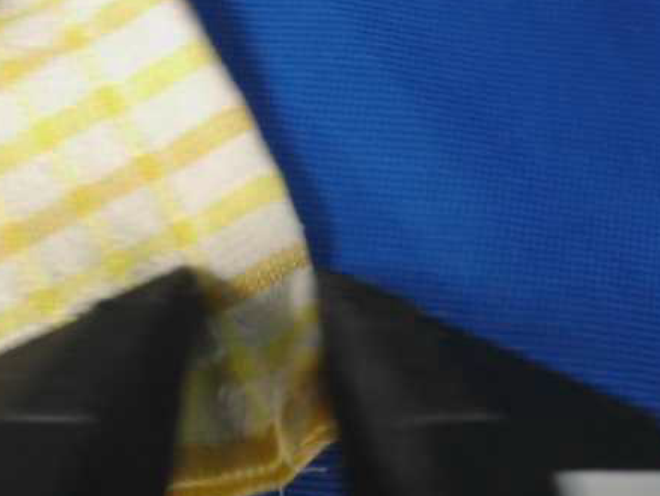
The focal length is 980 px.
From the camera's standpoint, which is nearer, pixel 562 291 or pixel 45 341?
pixel 45 341

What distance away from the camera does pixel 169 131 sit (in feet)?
0.50

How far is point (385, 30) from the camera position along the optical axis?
0.19 m

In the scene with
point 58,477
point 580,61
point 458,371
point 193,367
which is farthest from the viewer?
point 580,61

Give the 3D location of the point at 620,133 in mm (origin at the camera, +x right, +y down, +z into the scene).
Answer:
(53, -21, 183)

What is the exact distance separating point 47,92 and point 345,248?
0.06 m

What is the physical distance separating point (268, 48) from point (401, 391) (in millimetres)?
101

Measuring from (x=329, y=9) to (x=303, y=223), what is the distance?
43mm

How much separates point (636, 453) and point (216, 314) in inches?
3.01

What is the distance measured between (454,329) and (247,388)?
3.9 cm

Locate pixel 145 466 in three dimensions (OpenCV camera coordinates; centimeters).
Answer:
(-2.2, 2.6, 11.4)

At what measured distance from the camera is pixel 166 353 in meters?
0.12

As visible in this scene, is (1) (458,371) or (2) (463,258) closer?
(1) (458,371)

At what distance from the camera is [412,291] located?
0.567ft

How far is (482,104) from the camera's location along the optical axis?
0.18 m

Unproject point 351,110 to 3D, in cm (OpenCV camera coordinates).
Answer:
(0.4, -2.5, 18.2)

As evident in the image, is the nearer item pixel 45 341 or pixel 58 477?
pixel 58 477

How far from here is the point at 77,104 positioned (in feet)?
0.50

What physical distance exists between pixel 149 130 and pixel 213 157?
0.43 inches

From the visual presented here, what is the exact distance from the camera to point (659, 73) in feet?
0.61

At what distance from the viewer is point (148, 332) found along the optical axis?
11.4 cm

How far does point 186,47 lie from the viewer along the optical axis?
0.15 metres

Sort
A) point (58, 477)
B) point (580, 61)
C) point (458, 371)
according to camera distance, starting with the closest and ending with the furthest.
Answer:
point (58, 477), point (458, 371), point (580, 61)
